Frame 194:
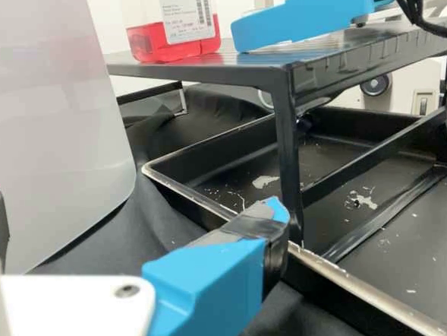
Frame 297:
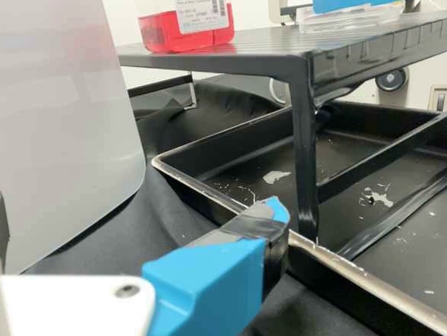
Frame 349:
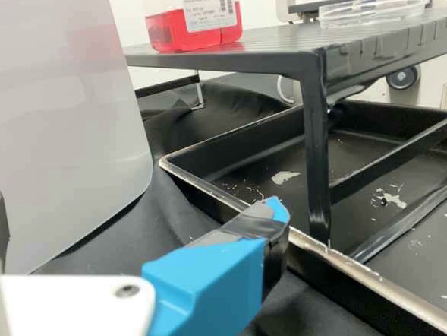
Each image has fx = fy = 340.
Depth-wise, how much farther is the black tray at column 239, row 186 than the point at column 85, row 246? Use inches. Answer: Looks like 2.4 inches.
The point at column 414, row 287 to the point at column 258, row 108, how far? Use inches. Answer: approx 17.8 inches
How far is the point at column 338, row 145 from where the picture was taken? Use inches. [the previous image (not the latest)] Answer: 17.3 inches or so.
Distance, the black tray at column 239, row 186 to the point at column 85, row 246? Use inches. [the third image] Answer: Roughly 6.4 inches in a straight line.
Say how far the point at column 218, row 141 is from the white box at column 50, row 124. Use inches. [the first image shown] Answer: ~7.3 inches
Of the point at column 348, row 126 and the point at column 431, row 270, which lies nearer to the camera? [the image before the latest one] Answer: Going with the point at column 431, row 270.
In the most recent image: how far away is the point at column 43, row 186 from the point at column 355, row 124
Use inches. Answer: 14.8 inches
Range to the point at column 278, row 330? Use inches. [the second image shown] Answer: 7.9 inches or so.
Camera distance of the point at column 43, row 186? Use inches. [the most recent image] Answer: Depth: 11.1 inches.
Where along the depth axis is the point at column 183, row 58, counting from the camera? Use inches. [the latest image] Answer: Roughly 10.8 inches.
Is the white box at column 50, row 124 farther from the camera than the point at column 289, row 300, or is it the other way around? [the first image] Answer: The white box at column 50, row 124 lies farther out.
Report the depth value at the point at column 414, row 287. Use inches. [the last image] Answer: 8.4 inches or so.
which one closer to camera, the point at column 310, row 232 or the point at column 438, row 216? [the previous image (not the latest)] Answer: The point at column 310, row 232, by the look of it.
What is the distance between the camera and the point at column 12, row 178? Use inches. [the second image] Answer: Around 10.6 inches.
